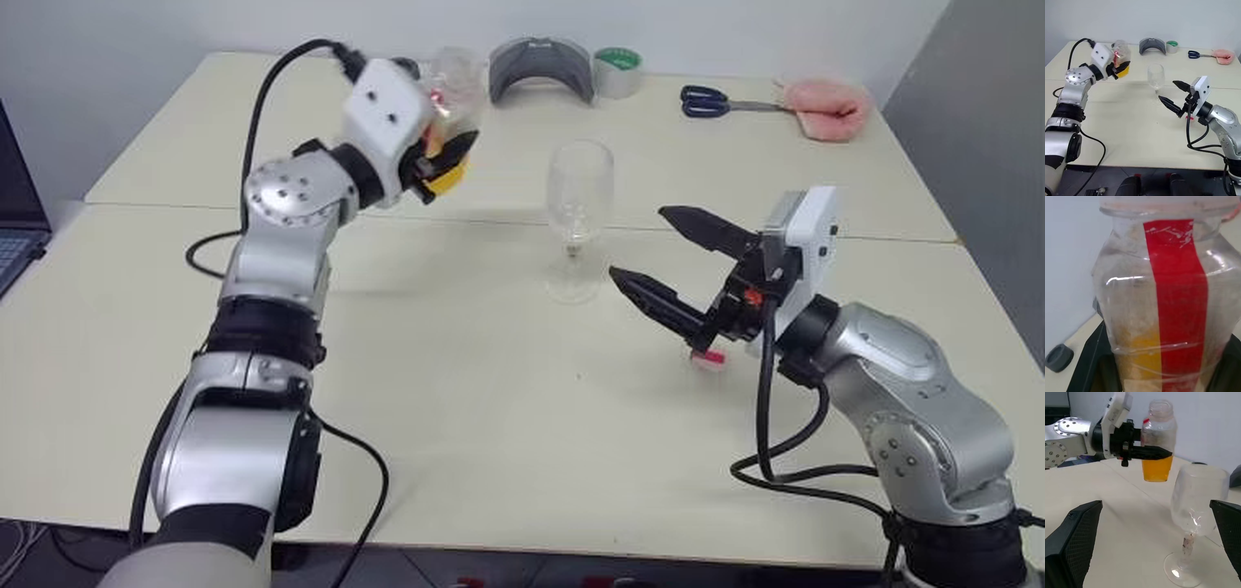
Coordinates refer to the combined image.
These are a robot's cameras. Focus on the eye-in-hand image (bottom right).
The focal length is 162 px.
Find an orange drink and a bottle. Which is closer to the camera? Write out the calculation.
Orange drink: pixel (1156, 468), depth: about 29.6 cm
Bottle: pixel (1159, 437), depth: about 26.0 cm
Compare the depths: 26.0 < 29.6
Closer: bottle
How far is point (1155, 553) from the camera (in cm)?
29.0
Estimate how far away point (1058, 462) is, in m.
0.278
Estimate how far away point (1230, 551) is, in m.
0.082
